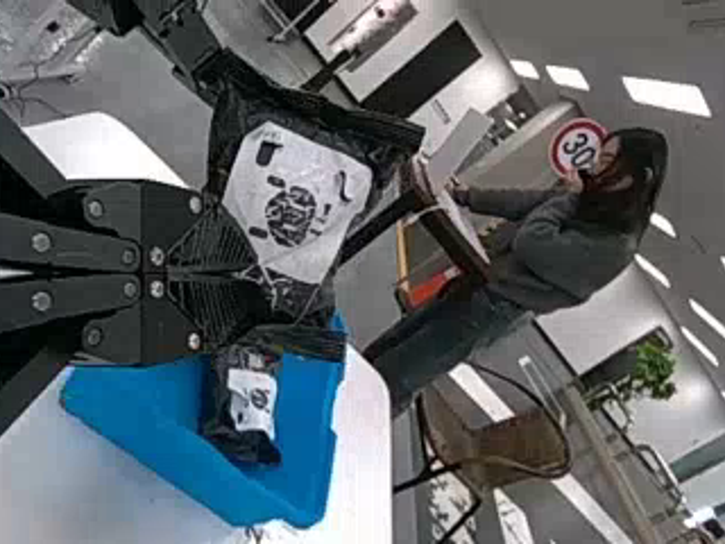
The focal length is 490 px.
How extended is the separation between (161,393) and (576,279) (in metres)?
1.109

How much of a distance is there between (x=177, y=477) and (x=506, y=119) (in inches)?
286.74

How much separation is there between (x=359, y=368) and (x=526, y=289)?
0.688 m

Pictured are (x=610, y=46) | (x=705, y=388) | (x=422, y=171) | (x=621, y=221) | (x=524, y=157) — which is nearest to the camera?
(x=621, y=221)

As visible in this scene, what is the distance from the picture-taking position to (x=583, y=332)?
7.184 m

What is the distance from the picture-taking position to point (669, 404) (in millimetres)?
6935

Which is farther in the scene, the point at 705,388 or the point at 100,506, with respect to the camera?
the point at 705,388

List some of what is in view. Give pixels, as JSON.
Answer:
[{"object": "packet", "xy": [300, 198]}]

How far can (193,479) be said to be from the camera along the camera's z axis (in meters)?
0.391

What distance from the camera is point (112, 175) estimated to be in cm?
59.8

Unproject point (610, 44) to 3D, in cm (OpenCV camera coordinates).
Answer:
(212.8, -196.0, 401.1)

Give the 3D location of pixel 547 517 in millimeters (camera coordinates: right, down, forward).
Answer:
(1368, 1826, 3522)

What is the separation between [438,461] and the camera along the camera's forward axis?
66.16 inches

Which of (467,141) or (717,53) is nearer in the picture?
(467,141)

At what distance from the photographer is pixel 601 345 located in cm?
725.6

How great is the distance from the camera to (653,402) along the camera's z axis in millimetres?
7039

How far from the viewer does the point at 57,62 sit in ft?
6.524

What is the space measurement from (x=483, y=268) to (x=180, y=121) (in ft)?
7.527
